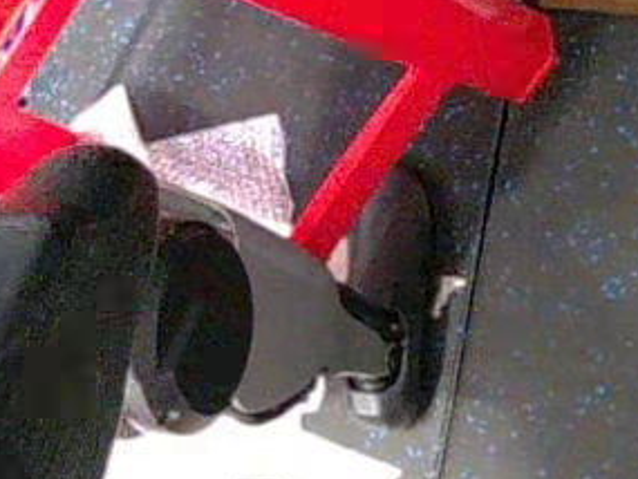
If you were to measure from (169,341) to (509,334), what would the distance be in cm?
36.9

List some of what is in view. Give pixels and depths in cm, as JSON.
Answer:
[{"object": "speckled dark floor", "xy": [625, 260], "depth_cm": 59.7}]

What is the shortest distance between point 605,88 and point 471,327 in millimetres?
198

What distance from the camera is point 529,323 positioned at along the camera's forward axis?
2.070ft

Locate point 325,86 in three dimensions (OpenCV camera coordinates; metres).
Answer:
(0.008, -0.127, 0.696)

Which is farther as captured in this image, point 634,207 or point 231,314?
point 634,207

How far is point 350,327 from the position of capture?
1.855ft

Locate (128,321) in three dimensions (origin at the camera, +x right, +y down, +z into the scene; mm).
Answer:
(-19, 8, 91)

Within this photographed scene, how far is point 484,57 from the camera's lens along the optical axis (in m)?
0.546

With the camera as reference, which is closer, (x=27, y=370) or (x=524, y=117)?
(x=27, y=370)

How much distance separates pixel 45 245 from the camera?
2.87 inches

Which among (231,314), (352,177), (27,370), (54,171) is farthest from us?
(352,177)

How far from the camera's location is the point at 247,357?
36.8cm

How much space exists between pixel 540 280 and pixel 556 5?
0.215 meters

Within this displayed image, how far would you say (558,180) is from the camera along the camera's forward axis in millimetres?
617

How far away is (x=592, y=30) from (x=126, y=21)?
16.47 inches

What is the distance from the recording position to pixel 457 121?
65.0cm

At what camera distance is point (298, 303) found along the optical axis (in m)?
0.474
